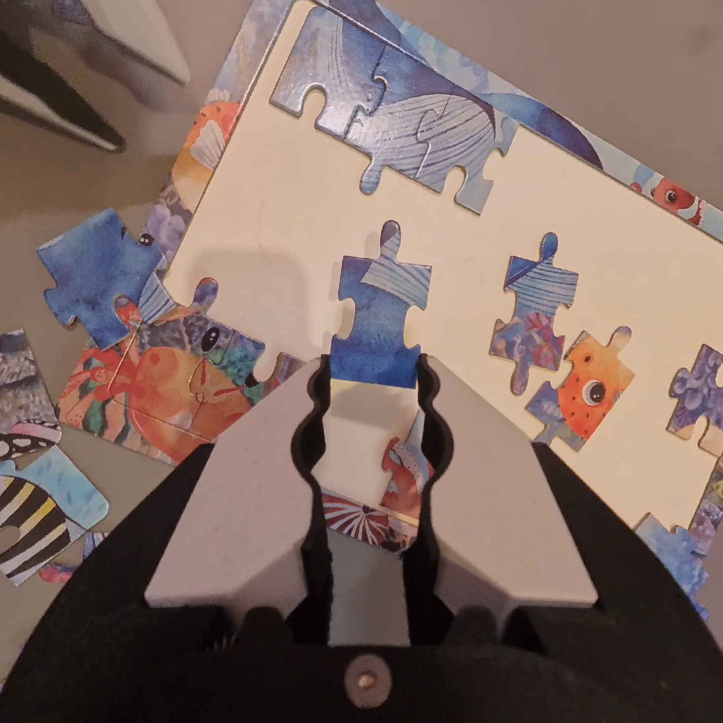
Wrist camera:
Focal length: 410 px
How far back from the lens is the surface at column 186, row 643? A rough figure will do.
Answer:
5cm from the camera.
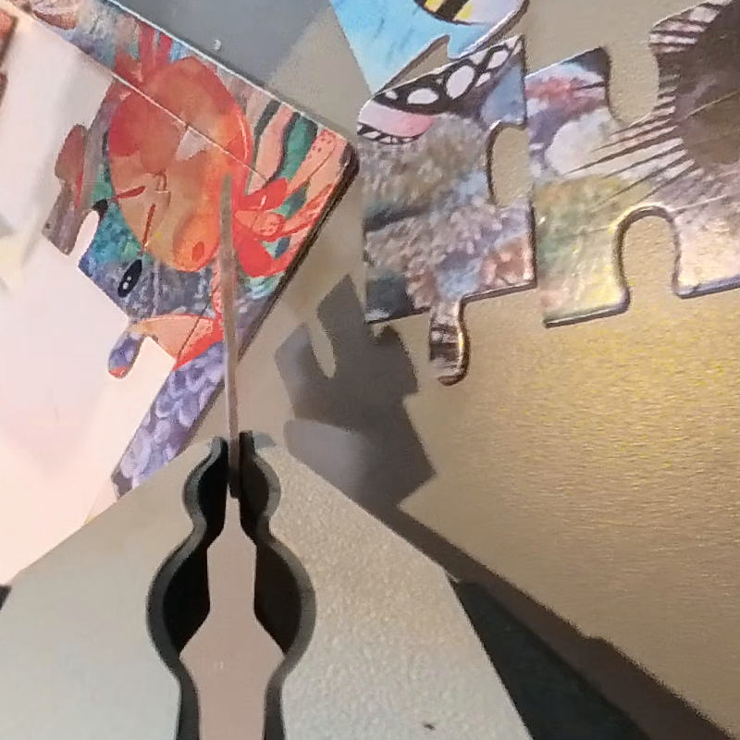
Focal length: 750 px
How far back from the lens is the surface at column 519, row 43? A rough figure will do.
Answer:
16cm from the camera.
